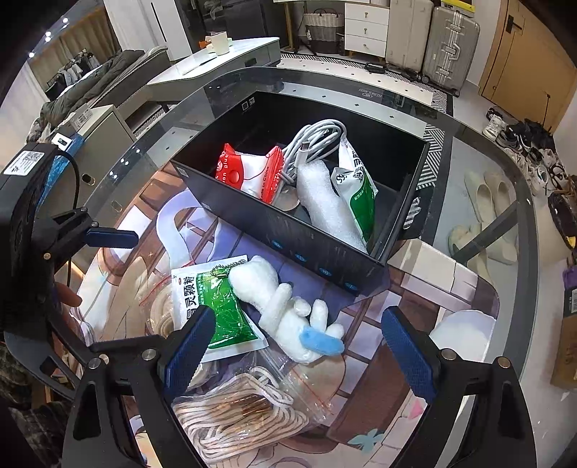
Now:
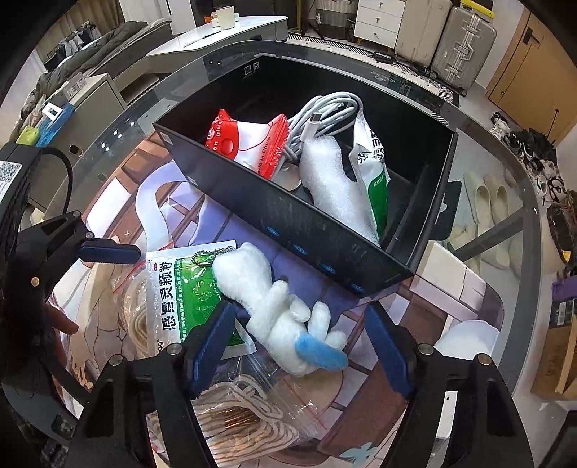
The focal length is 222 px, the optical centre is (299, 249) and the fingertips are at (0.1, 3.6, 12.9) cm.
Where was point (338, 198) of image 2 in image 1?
[328, 212]
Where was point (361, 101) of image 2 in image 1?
[344, 126]
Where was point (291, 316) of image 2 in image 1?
[295, 312]
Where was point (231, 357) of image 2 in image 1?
[247, 351]
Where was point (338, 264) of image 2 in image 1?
[333, 268]
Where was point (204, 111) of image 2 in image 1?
[210, 146]
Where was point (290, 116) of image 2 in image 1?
[284, 145]
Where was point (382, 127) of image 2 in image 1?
[366, 146]
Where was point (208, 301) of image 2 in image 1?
[227, 305]
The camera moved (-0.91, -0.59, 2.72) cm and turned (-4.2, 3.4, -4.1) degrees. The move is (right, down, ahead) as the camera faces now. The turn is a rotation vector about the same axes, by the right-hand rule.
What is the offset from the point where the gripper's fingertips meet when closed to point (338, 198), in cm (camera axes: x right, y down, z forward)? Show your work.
In image 1: (328, 212)
Lens distortion: small
Without the rotation = (328, 212) rotated by (4.2, -3.4, 4.1) degrees = (318, 197)
Shift in x = 318 − 338 = -20 px
Pixels from centre = 318 − 299 = 19 px
Depth = (focal length × move right − pixels from centre × move ahead) / shift = (222 × (-0.91) − 19 × 2.72) / (-20) = (-202.02 − 51.68) / (-20) = -253.7 / (-20) = 12.7 cm
Right of the camera = (x − centre x) × depth / focal length = (338 − 299) × 12.7 / 222 = 2.2 cm
Down from the camera = (y − centre y) × depth / focal length = (198 − 249) × 12.7 / 222 = -2.9 cm
From the fingertips = (right, down, depth) − fingertips = (2.2, -2.9, 12.7) − (0.1, 3.6, 12.9) = (2.1, -6.5, -0.2) cm
Between the fingers? no
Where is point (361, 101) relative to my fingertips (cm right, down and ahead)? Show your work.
In image 1: (344, 126)
Lens distortion: too large to triangulate
Estimated depth ≈ 13.2 cm
Right of the camera ≈ 4.6 cm
Down from the camera ≈ -10.9 cm
From the fingertips = (right, down, depth) − fingertips = (4.6, -10.9, 13.2) − (0.1, 3.6, 12.9) = (4.5, -14.5, 0.3) cm
Between the fingers? no
